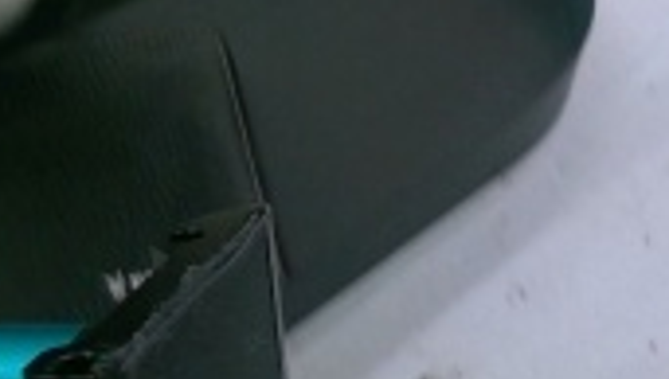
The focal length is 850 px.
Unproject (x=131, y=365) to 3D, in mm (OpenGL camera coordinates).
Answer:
(-16, -15, -74)

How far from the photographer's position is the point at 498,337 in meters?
0.237

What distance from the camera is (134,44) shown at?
0.924 feet

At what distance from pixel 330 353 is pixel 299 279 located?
28 mm

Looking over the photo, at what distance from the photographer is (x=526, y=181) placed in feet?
0.879

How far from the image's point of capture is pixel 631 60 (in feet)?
0.979

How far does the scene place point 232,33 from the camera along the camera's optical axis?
0.995 feet

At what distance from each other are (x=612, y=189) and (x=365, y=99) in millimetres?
86

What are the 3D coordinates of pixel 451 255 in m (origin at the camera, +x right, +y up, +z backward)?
(0.035, -0.020, -0.253)

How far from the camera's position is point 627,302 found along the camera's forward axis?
0.796 ft

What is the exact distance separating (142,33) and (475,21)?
4.38 inches

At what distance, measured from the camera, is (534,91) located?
287 millimetres

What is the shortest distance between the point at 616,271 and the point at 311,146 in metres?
0.103

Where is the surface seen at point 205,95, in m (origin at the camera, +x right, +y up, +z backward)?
(-0.037, 0.028, -0.270)

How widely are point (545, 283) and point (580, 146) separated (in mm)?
55

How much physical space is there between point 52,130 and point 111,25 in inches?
2.16

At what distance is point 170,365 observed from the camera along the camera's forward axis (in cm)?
8.0

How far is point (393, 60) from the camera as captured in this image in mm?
296
